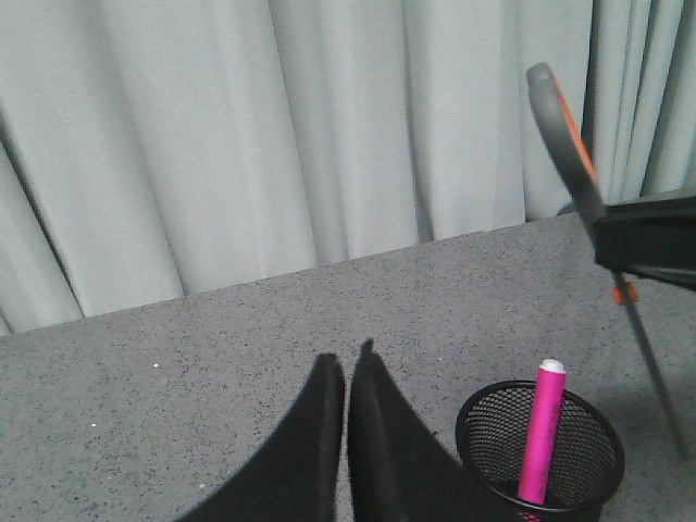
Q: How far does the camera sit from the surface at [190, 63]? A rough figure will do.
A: As far as I can tell, the surface at [190, 63] is 522 millimetres from the camera.
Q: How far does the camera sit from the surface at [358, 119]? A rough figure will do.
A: As far as I can tell, the surface at [358, 119] is 573 millimetres from the camera.
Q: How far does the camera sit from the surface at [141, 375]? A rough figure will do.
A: As far as I can tell, the surface at [141, 375] is 503 millimetres from the camera.
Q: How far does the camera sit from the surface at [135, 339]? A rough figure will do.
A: As far as I can tell, the surface at [135, 339] is 546 millimetres from the camera.
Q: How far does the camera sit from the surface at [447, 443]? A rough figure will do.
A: As far as I can tell, the surface at [447, 443] is 418 millimetres from the camera.
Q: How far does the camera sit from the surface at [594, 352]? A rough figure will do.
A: As far as I can tell, the surface at [594, 352] is 495 millimetres from the camera.
